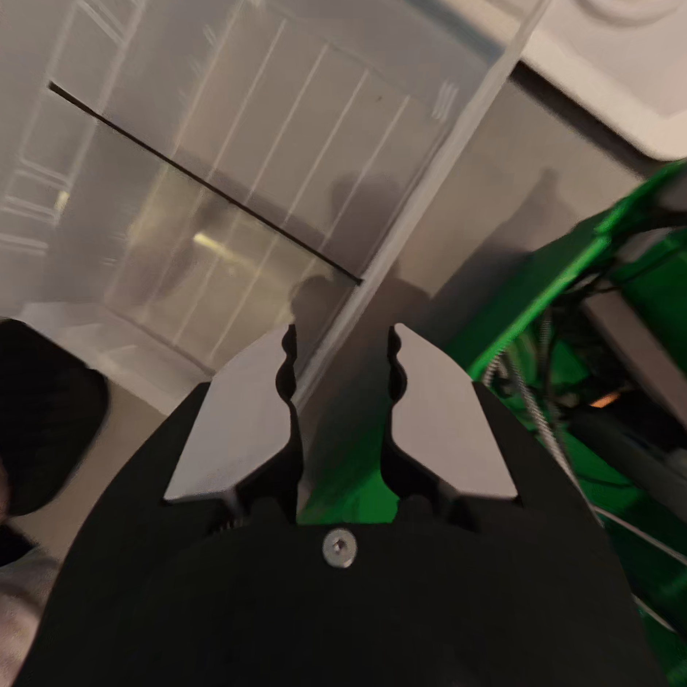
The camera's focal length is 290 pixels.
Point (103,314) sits 249 mm from the camera.
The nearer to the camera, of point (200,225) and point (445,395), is point (445,395).
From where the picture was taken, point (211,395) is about 88 mm away.
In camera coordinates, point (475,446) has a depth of 73 mm.
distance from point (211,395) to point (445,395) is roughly 70 mm
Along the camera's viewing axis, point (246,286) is 240 mm out.
